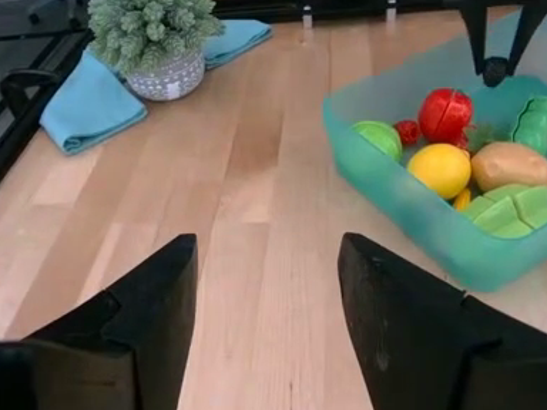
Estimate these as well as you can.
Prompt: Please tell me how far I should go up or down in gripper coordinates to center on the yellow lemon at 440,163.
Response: It's 5.1 cm down in the gripper's frame.

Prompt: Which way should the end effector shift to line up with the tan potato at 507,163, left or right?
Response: Right, that's it.

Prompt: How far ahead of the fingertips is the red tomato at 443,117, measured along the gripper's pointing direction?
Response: Roughly 28.9 cm ahead of the tips.

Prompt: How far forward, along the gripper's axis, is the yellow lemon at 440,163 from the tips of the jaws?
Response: Approximately 22.8 cm.

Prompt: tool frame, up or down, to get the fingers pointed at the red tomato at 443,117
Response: For pointing at the red tomato at 443,117, the required vertical shift in the gripper's frame is down.

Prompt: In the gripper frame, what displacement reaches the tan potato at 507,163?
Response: It's 19.6 cm to the right, 4.9 cm down and 22.3 cm forward in the gripper's frame.

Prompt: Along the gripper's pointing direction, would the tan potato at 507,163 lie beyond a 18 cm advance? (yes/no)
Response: yes

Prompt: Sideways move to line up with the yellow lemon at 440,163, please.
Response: I'd say 14.9 cm to the right.

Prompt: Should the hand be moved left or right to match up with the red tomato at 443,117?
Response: Right!

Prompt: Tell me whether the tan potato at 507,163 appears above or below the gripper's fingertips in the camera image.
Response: In the camera image, the tan potato at 507,163 is above the gripper's fingertips.

